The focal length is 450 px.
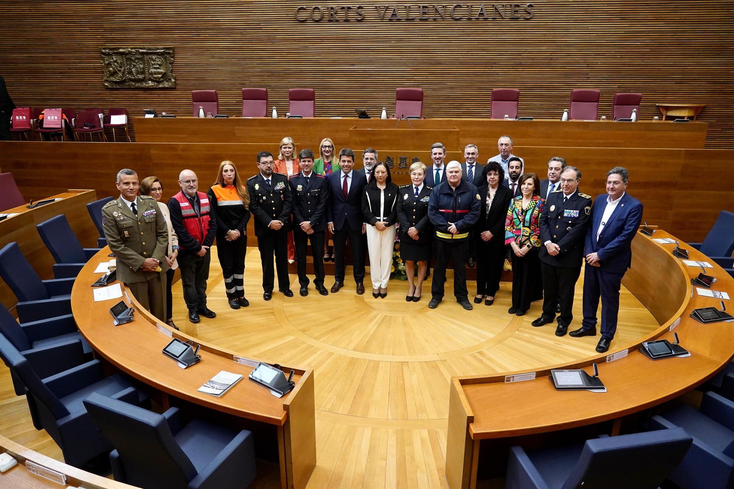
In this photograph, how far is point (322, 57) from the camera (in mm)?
9273

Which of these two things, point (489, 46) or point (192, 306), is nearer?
point (192, 306)

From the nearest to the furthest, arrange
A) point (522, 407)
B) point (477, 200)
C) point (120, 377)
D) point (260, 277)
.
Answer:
point (522, 407) → point (120, 377) → point (477, 200) → point (260, 277)

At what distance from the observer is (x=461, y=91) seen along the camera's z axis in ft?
30.0

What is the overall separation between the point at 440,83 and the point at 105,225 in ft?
23.9

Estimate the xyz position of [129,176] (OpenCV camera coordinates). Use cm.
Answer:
(-184, -53, 352)

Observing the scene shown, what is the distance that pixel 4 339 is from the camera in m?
2.40

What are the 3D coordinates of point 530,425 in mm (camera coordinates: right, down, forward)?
(777, 857, 2154)

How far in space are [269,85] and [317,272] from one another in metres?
5.83

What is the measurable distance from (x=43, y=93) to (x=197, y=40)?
12.5 feet

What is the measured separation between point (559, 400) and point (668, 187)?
215 inches

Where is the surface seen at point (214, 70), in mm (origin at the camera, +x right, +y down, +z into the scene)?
(-3221, -3681, 9578)

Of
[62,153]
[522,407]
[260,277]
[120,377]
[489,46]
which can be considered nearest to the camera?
[522,407]

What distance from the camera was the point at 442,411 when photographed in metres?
3.22

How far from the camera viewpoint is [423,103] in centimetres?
896

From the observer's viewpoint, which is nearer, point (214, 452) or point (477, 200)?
point (214, 452)

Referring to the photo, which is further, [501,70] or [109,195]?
[501,70]

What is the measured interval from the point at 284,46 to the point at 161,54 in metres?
2.69

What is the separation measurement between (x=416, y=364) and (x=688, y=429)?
6.25 ft

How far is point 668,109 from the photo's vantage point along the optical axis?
28.5 ft

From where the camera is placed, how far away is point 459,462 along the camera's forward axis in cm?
230

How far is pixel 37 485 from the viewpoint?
184 cm

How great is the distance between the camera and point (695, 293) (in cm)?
355
